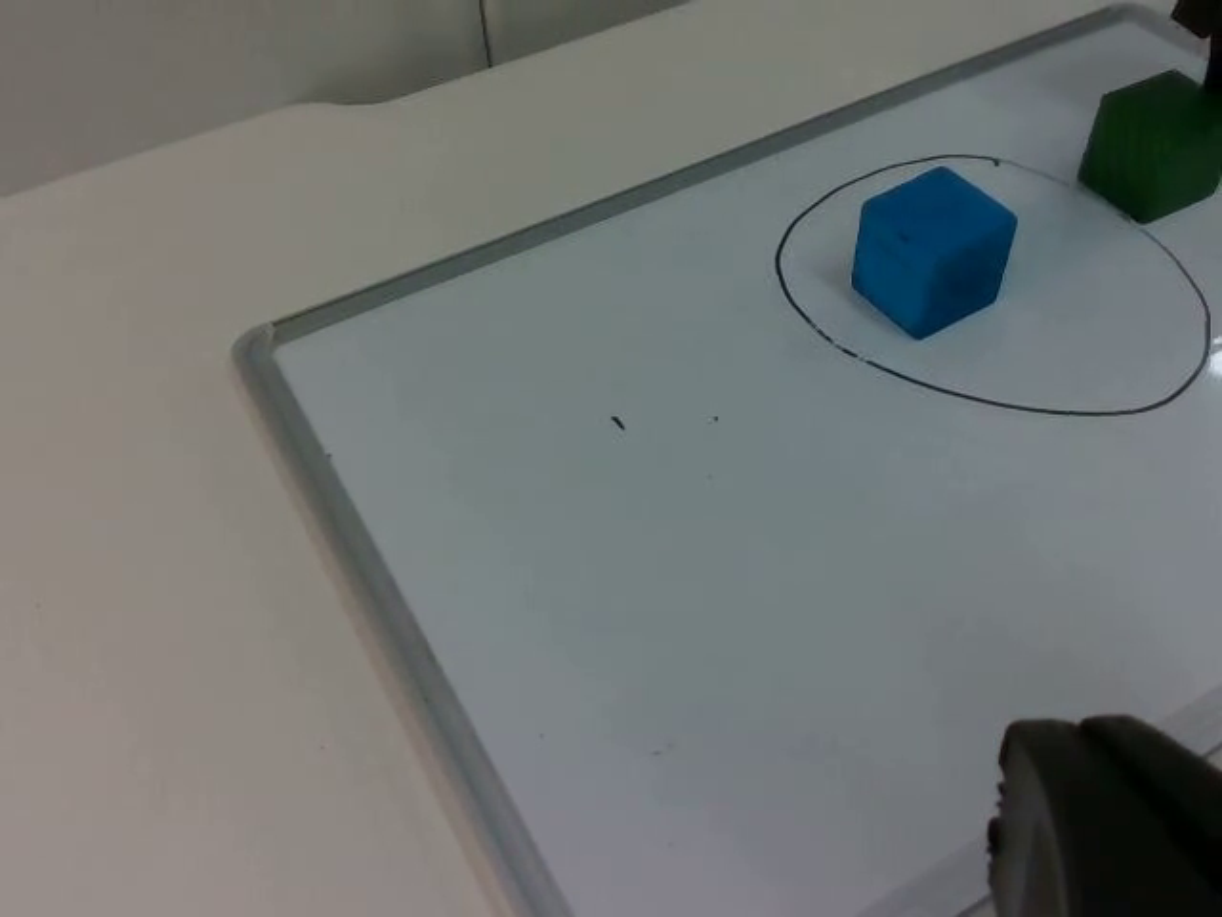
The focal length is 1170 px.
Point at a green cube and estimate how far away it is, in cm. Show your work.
Location: (1152, 144)
Edge pixels: (1150, 77), (1150, 222)
Size in the image = 222 - 77 = 145 px
True size ≈ 7.5 cm
Depth = focal length × true size / size in the image = 1170 × 7.5 / 145 = 60.5 cm
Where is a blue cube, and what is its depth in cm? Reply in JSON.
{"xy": [932, 251], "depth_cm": 51.4}
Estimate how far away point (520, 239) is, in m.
0.62
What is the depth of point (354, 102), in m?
0.75
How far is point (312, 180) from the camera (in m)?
0.67
